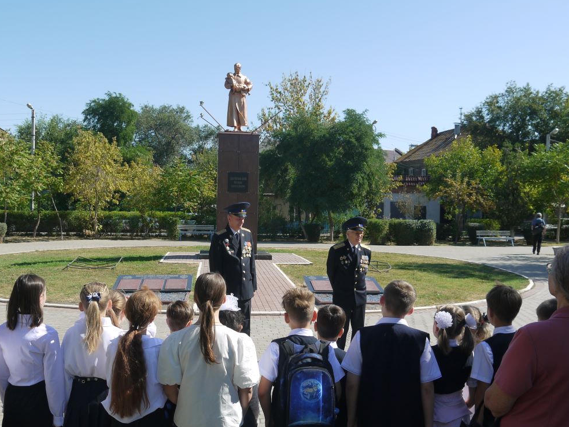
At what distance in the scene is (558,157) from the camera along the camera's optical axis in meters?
30.4

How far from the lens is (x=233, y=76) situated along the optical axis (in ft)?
52.8

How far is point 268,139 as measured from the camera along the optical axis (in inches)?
1790

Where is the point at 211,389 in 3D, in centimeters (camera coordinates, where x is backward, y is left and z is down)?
(-299, 41, 98)

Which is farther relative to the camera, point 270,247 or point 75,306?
point 270,247

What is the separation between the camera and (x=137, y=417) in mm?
3010

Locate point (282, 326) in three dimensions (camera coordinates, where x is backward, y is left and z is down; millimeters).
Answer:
(-8947, 35, 1879)

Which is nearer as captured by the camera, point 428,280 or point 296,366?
point 296,366

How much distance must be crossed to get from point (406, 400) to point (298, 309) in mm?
801

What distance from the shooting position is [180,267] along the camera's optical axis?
50.7 feet

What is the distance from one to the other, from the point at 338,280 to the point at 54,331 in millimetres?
3859

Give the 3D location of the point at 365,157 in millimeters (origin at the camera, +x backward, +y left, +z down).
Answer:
(-28939, -4374, -3032)

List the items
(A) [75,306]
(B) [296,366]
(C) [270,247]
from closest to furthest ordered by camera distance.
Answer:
(B) [296,366] → (A) [75,306] → (C) [270,247]

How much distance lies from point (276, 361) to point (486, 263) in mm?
17687

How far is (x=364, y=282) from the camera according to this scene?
6658 mm

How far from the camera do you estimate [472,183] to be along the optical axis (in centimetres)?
3206

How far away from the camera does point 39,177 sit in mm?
28457

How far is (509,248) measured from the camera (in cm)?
2686

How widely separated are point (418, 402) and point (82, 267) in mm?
13701

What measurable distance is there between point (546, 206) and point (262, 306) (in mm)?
26352

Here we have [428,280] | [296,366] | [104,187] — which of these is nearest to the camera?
[296,366]

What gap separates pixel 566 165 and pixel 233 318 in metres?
30.8
